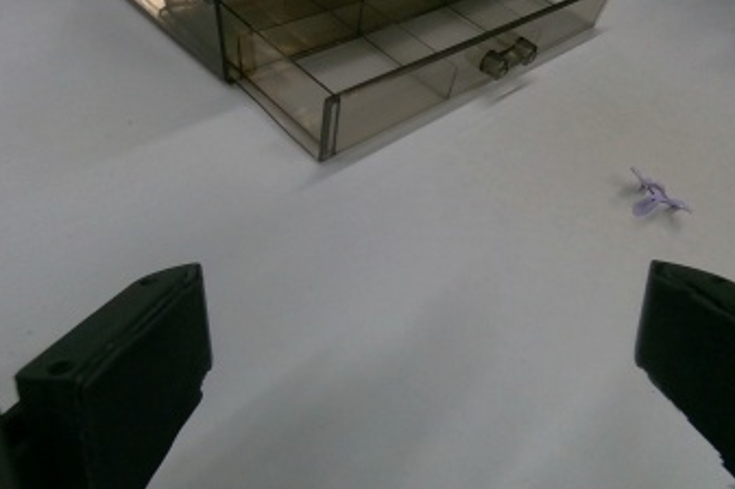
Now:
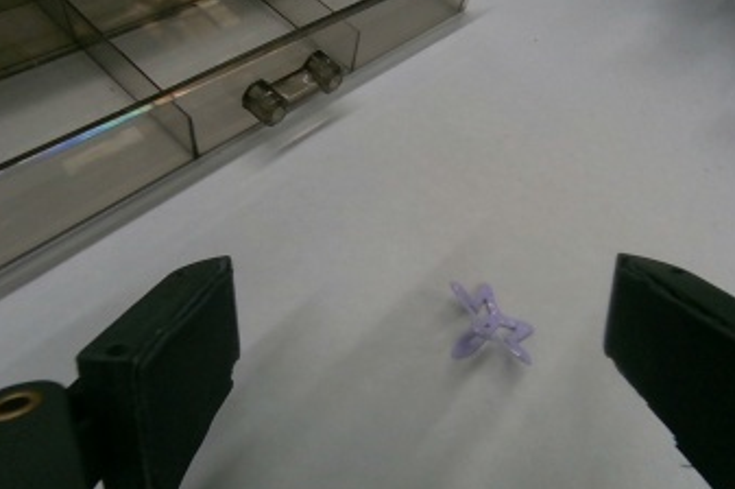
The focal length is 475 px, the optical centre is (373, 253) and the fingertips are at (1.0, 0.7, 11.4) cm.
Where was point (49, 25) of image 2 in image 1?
[339, 23]
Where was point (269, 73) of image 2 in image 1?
[493, 48]
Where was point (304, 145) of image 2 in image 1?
[509, 98]
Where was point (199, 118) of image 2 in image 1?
[460, 69]
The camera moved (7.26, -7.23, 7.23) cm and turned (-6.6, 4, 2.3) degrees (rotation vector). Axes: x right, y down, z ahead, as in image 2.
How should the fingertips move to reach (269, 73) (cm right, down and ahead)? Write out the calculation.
Match in image 1: (493, 48)
Lens distortion: small
With the camera's turn undone = (493, 48) rotated by (6.6, -4, -2.3) degrees = (455, -21)
Disparity in x = 455 − 269 = 186 px
Pixels from centre = 455 − 373 = 82 px
Depth = (focal length × move right − pixels from centre × move ahead) / disparity = (475 × 7.26 − 82 × 7.23) / 186 = (3448.5 − 592.86) / 186 = 2855.64 / 186 = 15.4 cm
Right of the camera = (x − centre x) × depth / focal length = (269 − 373) × 15.4 / 475 = -3.4 cm
Down from the camera = (y − centre y) × depth / focal length = (73 − 253) × 15.4 / 475 = -5.8 cm
Offset = (right, down, depth) − fingertips = (-3.4, -5.8, 15.4) − (1.0, 0.7, 11.4) = (-4.4, -6.5, 4.0) cm
Between the fingers? no
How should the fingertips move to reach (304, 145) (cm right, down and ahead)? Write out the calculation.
Match in image 1: (509, 98)
Lens distortion: small
With the camera's turn undone = (509, 98) rotated by (6.6, -4, -2.3) degrees = (472, 33)
Disparity in x = 472 − 304 = 168 px
Pixels from centre = 472 − 373 = 99 px
Depth = (focal length × move right − pixels from centre × move ahead) / disparity = (475 × 7.26 − 99 × 7.23) / 168 = (3448.5 − 715.77) / 168 = 2732.73 / 168 = 16.3 cm
Right of the camera = (x − centre x) × depth / focal length = (304 − 373) × 16.3 / 475 = -2.4 cm
Down from the camera = (y − centre y) × depth / focal length = (145 − 253) × 16.3 / 475 = -3.7 cm
Offset = (right, down, depth) − fingertips = (-2.4, -3.7, 16.3) − (1.0, 0.7, 11.4) = (-3.4, -4.4, 4.9) cm
Between the fingers? no
